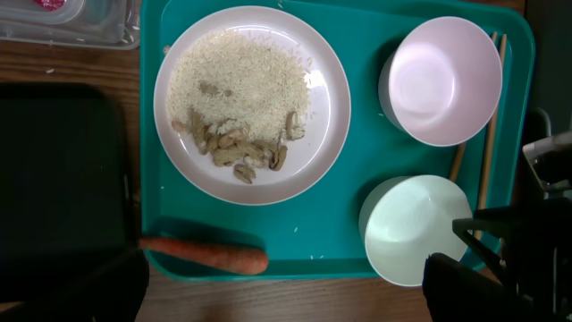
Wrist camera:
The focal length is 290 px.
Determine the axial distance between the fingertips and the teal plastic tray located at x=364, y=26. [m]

0.257 m

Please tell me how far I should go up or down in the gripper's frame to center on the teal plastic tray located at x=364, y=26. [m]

Up 0.067 m

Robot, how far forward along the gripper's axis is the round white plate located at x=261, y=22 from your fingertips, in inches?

9.0 in

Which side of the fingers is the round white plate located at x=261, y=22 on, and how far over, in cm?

Left 2.4 cm

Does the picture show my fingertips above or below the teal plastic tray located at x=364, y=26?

Below

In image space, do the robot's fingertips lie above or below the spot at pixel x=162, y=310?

Above

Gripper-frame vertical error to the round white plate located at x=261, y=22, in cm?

Up 7.0 cm

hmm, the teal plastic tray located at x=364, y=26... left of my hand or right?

Right

